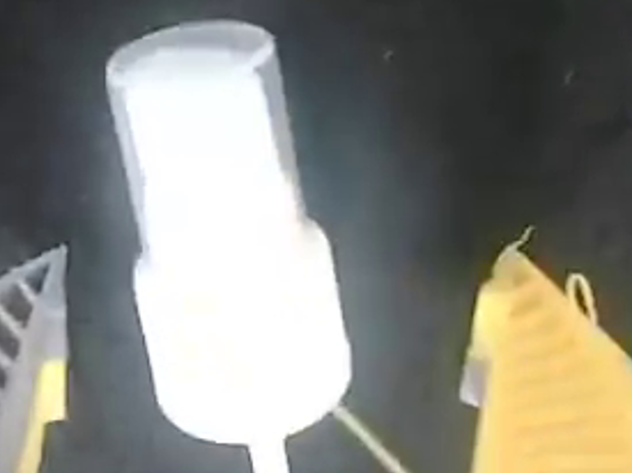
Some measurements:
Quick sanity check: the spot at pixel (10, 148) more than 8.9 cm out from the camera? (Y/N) Y
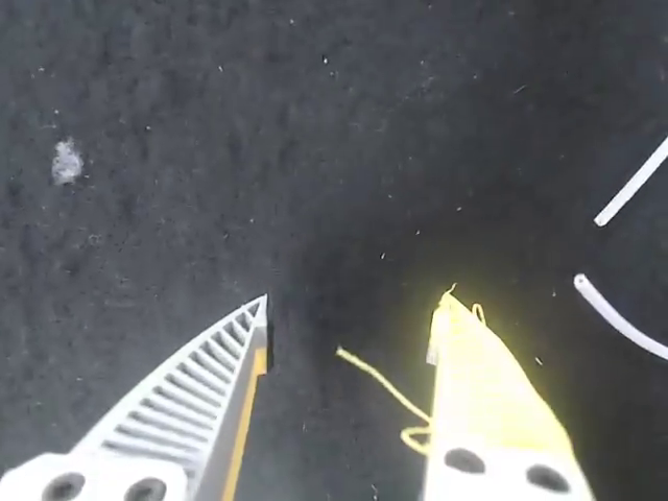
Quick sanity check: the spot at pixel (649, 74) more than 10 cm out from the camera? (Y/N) Y
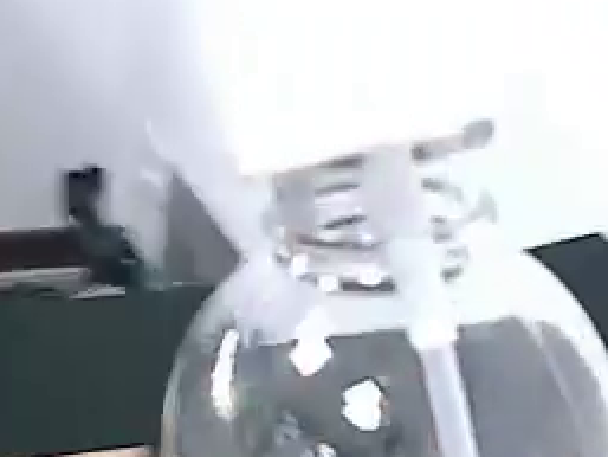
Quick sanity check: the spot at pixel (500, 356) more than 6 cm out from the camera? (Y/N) Y
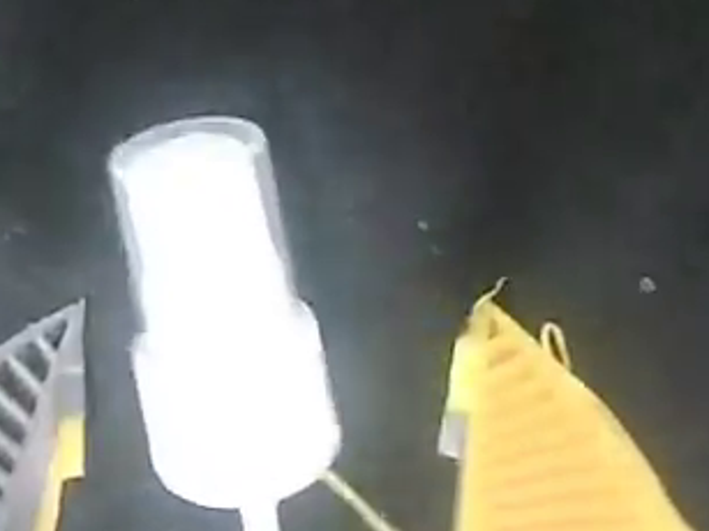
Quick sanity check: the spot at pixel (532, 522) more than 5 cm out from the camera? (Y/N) Y
